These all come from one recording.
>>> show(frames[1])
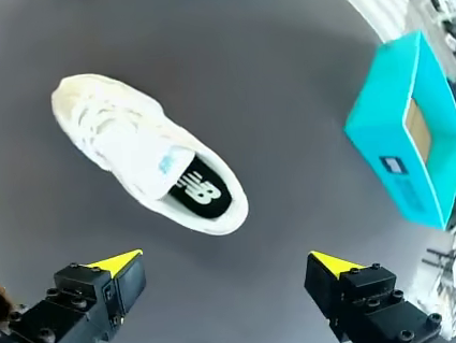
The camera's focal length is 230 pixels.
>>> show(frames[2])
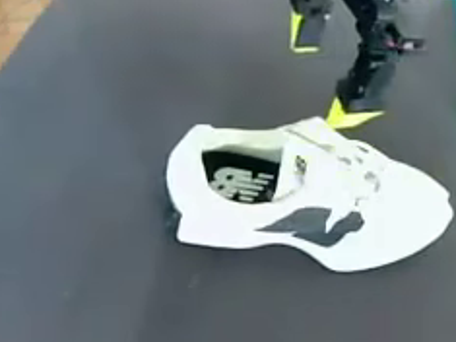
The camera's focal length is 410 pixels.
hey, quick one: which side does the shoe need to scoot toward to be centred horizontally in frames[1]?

right

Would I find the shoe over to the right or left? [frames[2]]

right

